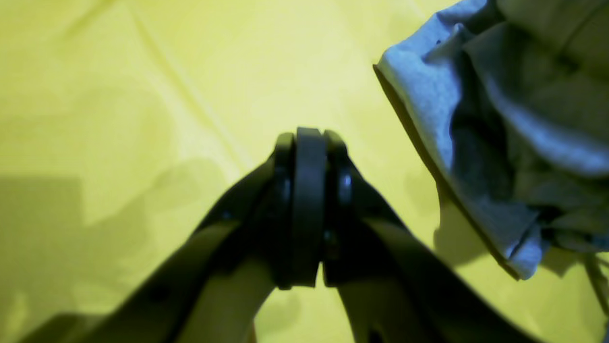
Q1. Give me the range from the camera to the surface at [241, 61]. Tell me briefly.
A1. 215 mm or so.

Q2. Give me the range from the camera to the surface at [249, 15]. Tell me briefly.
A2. 228 mm or so.

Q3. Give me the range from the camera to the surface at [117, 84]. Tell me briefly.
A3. 180 mm or so.

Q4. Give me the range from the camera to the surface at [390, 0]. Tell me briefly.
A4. 291 mm or so.

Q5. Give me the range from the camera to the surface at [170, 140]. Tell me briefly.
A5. 182 mm or so.

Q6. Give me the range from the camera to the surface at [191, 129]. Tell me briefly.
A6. 188 mm or so.

